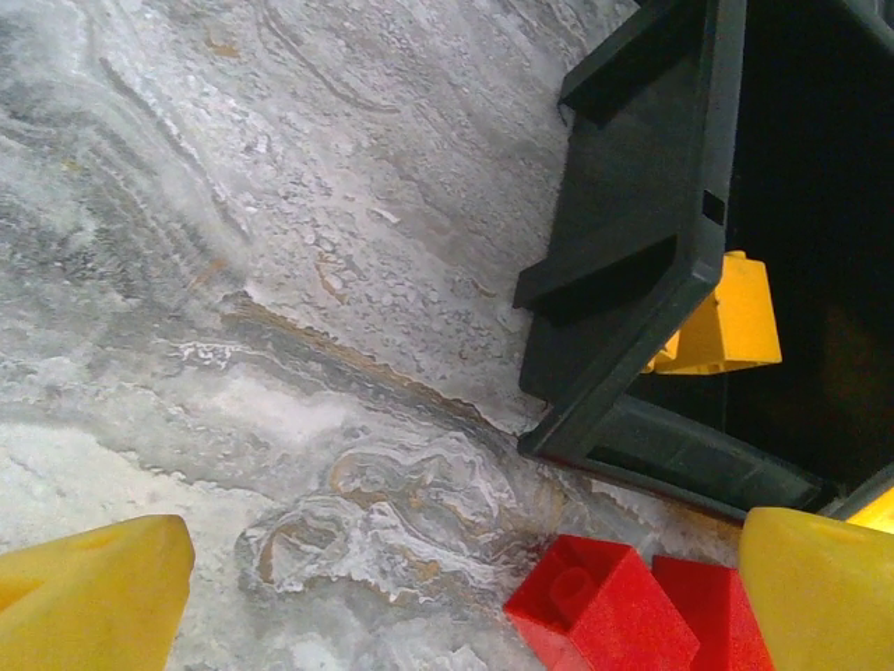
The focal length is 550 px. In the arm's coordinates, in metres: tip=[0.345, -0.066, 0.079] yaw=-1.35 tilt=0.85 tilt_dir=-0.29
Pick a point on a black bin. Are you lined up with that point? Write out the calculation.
Black bin: pixel (629, 238)
Going straight down, the gripper lands at: (343, 522)
Offset right in the picture: about 0.051 m
Offset up in the picture: about 0.071 m
Picture right, in the arm's axes = (cos(yaw), sin(yaw)) = (cos(-1.35), sin(-1.35)) = (0.219, -0.976)
Picture up, in the arm's axes = (-sin(yaw), cos(yaw)) = (0.976, 0.219)
Move = offset right * picture right + offset up * picture up = 0.051 * (0.219, -0.976) + 0.071 * (0.976, 0.219) = (0.080, -0.034) m
Goal = tip + move = (0.345, -0.066) + (0.080, -0.034) = (0.425, -0.100) m
Length of the move = sqrt(0.080^2 + (-0.034)^2) = 0.087 m
Lined up (within 0.02 m)? 0.087 >= 0.02, so no
